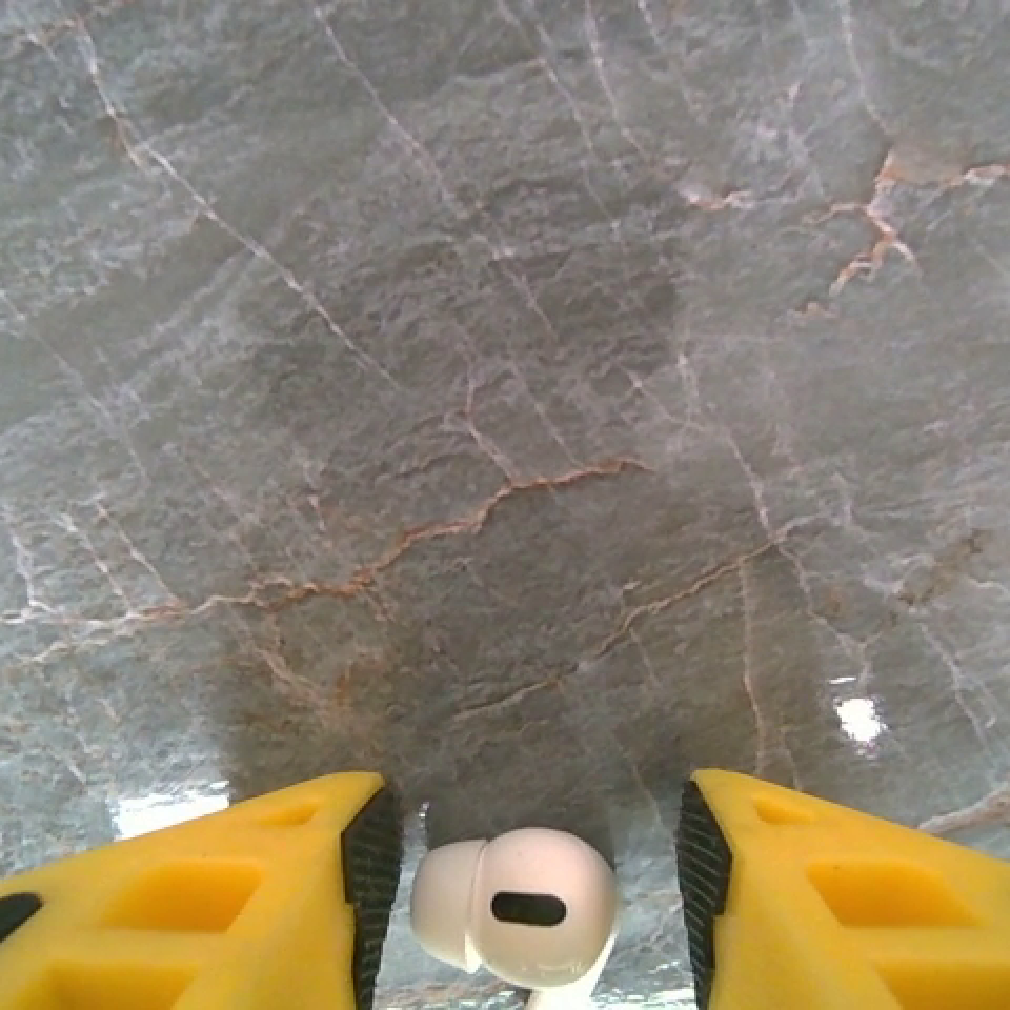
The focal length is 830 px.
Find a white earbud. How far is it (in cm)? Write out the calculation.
Location: (518, 903)
Opposite edges: (411, 919), (615, 919)
Apparent size = 615 - 411 = 204 px
Real size ≈ 2.2 cm
Distance from the camera = focal length × real size / apparent size = 830 × 2.2 / 204 = 9.0 cm
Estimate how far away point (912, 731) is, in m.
0.09
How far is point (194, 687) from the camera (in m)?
0.09
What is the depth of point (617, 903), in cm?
9.0
